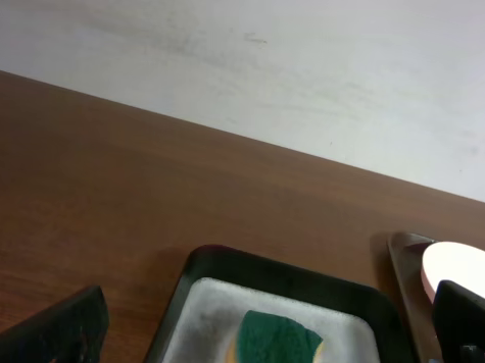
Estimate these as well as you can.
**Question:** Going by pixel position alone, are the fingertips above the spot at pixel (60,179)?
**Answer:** No.

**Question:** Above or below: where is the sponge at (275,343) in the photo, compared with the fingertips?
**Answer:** Below.

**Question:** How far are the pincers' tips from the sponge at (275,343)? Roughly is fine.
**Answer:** 17 centimetres.

